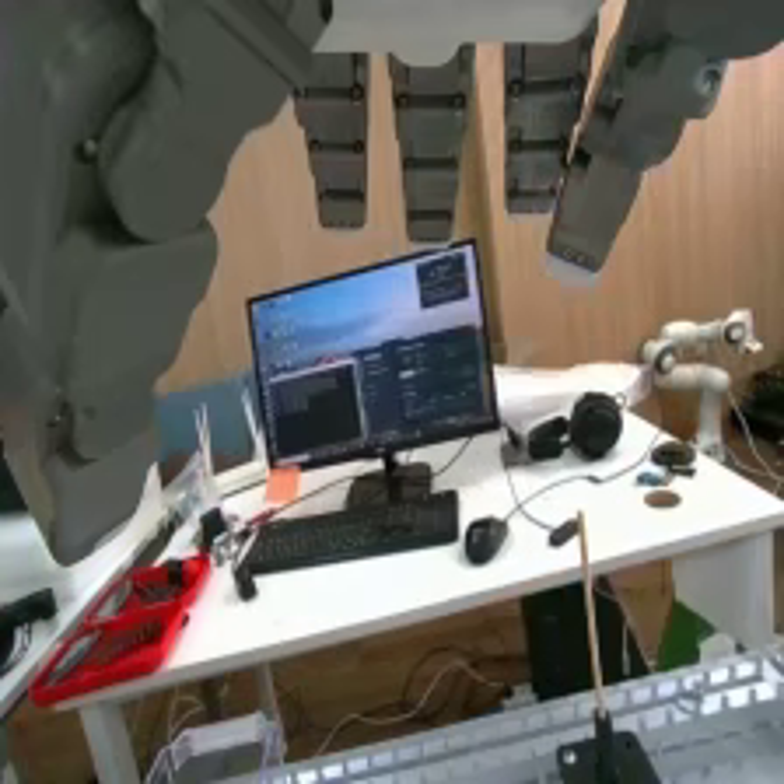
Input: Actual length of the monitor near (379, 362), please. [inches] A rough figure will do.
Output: around 21 in
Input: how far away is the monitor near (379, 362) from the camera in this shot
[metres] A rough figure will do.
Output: around 1.09 m
